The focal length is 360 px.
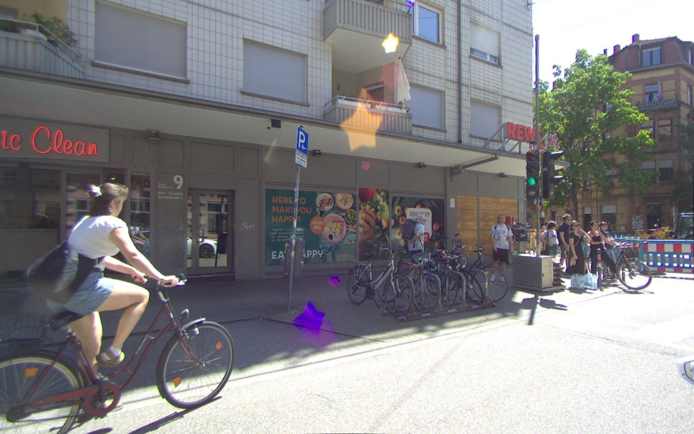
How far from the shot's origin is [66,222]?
2.41 m

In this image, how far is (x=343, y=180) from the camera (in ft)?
34.6

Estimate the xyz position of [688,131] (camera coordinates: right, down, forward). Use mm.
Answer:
(28798, -7162, 30266)

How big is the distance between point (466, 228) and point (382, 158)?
435 cm

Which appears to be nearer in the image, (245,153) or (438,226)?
(245,153)

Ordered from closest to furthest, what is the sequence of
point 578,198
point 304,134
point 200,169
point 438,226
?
point 304,134 < point 200,169 < point 438,226 < point 578,198

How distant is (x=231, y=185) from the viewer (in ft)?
29.1

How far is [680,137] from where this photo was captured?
30.2m

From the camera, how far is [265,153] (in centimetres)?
931

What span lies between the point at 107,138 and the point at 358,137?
560 cm

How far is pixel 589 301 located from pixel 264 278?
733 centimetres

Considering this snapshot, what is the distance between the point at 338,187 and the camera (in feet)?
34.3

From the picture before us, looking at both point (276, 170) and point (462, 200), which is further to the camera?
point (462, 200)

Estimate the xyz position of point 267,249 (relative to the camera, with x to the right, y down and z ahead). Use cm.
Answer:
(-215, 75, 926)

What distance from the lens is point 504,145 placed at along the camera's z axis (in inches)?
455

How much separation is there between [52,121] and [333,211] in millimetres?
6550

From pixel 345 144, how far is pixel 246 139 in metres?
2.57

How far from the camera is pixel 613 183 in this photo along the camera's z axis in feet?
116

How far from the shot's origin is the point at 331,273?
1009cm

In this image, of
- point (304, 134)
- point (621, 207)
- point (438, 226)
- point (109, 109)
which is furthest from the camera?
point (621, 207)

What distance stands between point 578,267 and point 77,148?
1185 centimetres

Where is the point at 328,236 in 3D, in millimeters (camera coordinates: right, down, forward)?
(-605, 466, 10182)

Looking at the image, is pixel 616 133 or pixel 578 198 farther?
pixel 578 198
